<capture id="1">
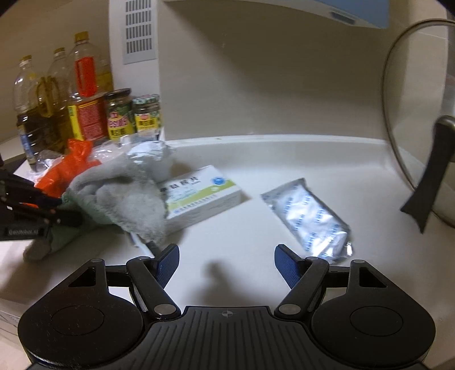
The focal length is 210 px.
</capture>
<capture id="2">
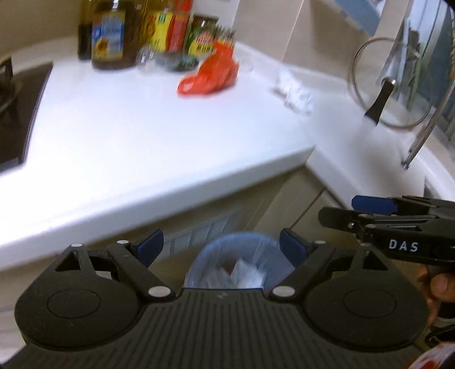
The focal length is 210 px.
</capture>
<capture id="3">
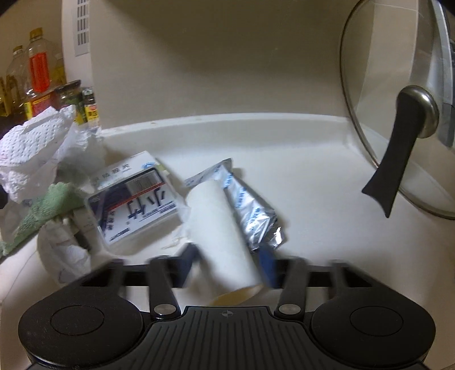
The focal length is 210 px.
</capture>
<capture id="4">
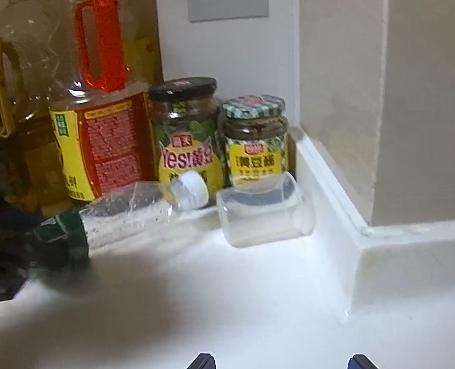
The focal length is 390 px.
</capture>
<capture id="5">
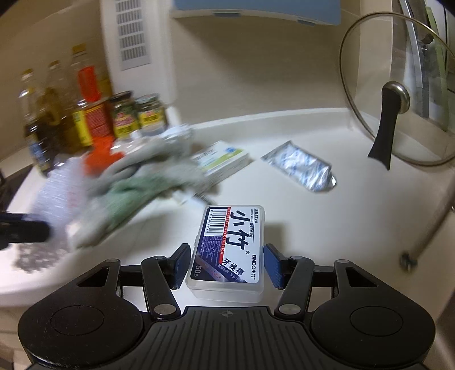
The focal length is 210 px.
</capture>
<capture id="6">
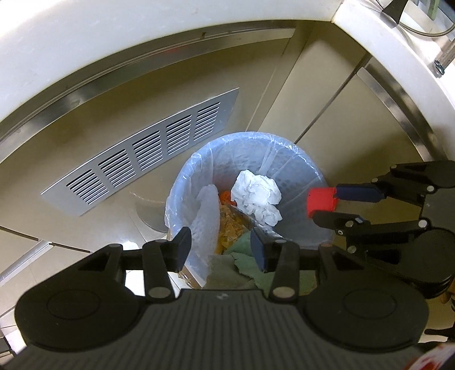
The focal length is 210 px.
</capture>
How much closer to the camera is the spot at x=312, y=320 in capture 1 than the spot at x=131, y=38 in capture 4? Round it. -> 13 inches
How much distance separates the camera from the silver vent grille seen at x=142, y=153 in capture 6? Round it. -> 8 inches
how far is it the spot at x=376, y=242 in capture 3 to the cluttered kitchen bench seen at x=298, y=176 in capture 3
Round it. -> 6 inches
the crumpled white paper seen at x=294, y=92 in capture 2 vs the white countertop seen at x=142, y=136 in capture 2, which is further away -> the crumpled white paper
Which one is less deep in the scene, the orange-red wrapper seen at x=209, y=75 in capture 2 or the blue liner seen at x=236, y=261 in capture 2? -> the orange-red wrapper
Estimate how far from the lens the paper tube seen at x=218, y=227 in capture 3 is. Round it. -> 6 inches
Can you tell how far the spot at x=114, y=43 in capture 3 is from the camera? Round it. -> 7 inches
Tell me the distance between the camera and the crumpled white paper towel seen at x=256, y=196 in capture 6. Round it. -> 14 inches
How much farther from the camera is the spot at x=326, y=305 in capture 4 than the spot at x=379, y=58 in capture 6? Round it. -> 4 inches
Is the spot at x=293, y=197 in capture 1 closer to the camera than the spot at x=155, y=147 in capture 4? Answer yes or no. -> yes
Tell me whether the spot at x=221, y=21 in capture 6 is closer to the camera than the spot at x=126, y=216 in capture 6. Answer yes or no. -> yes
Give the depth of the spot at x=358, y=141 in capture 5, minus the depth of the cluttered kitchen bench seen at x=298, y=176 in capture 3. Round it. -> 6 inches
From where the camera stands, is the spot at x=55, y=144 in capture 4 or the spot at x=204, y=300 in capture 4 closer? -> the spot at x=204, y=300 in capture 4
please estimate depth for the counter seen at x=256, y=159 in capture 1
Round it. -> 13 inches
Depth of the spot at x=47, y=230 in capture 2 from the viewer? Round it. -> 5 inches
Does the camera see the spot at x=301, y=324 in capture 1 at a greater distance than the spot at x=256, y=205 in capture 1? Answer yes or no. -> no
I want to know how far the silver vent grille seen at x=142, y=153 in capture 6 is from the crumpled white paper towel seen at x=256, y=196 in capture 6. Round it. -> 8 inches
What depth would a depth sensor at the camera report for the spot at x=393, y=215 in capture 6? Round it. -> 9 inches
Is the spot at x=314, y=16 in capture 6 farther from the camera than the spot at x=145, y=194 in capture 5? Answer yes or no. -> no
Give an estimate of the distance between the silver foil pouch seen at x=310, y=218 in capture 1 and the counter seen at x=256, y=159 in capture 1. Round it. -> 5 inches
